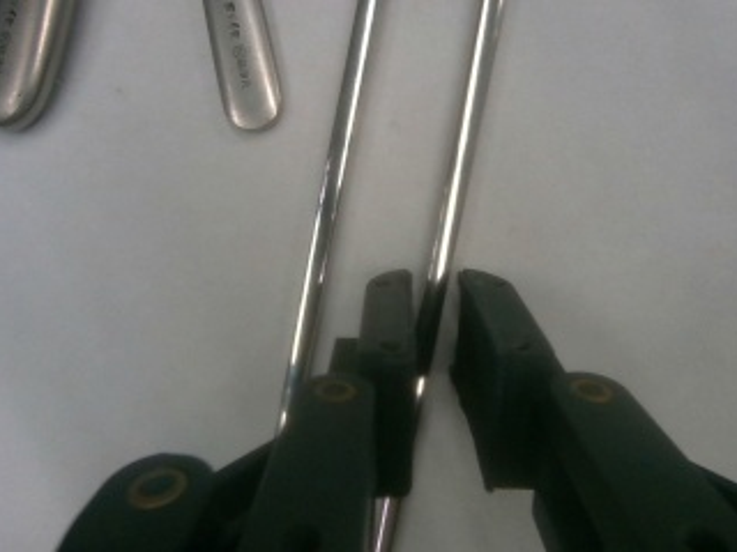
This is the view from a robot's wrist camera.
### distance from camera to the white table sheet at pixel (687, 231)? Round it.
Maybe 11 cm.

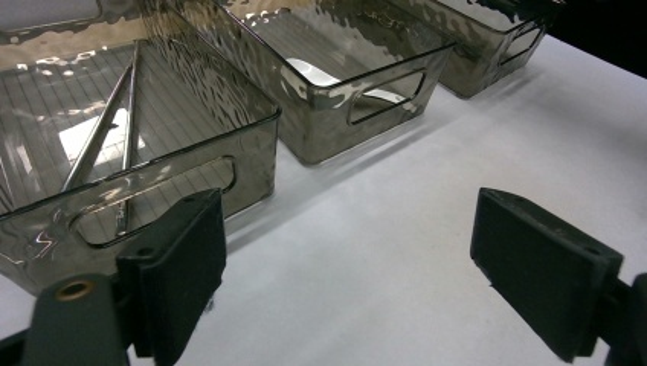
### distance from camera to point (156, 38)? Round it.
Maybe 33 cm.

